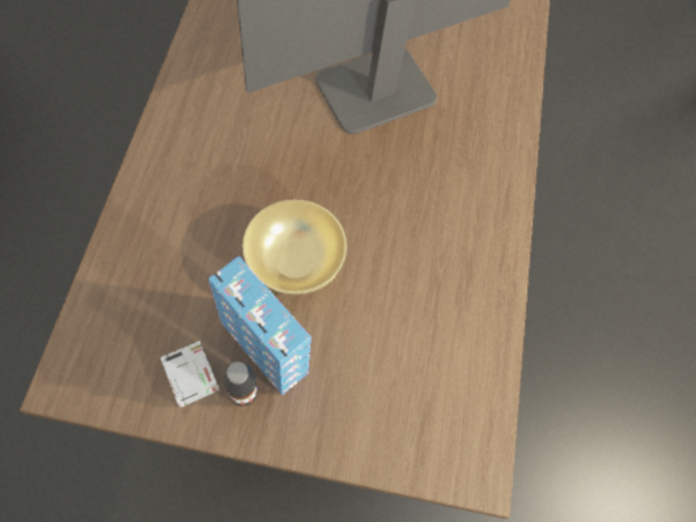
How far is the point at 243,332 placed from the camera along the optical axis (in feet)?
3.337

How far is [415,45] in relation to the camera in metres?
1.442

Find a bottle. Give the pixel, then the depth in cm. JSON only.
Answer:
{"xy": [241, 383], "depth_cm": 99.6}

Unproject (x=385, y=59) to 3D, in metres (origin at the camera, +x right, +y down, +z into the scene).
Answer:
(0.071, -0.384, 1.249)

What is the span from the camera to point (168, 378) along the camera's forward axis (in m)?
1.102

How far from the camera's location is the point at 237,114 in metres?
1.331

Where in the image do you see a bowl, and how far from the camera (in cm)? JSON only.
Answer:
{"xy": [295, 246], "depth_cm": 121.5}

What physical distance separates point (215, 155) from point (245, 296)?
43.3 centimetres

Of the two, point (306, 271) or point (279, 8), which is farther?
point (306, 271)

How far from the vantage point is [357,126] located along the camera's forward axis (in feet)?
4.360

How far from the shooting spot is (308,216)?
47.51 inches

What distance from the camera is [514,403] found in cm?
113.1

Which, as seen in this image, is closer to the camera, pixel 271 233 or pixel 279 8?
pixel 279 8

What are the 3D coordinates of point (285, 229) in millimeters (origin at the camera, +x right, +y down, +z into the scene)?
(-115, -58, 1216)

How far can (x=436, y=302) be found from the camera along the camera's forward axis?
3.921 feet

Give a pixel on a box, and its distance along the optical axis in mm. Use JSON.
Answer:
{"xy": [261, 325], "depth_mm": 944}

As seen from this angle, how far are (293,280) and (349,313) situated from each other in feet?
0.383

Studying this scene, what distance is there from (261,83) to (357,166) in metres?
0.252

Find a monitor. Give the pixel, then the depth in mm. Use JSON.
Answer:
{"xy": [364, 5], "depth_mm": 1131}

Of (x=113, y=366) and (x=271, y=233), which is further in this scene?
(x=271, y=233)

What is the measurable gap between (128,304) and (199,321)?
12.8 centimetres
